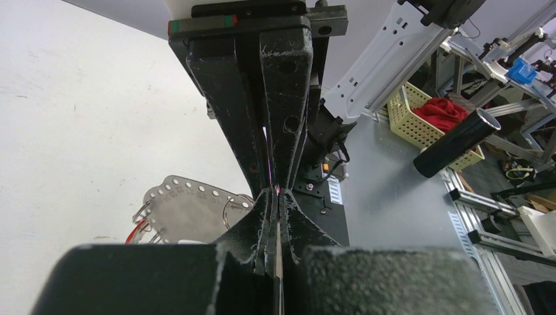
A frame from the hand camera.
point <185, 174> depth from viewpoint ... 18.2 inches.
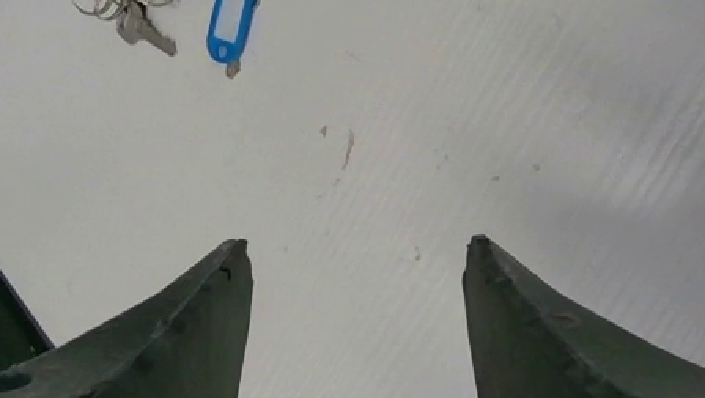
point <291, 129> depth from viewpoint ... 12.7 inches.
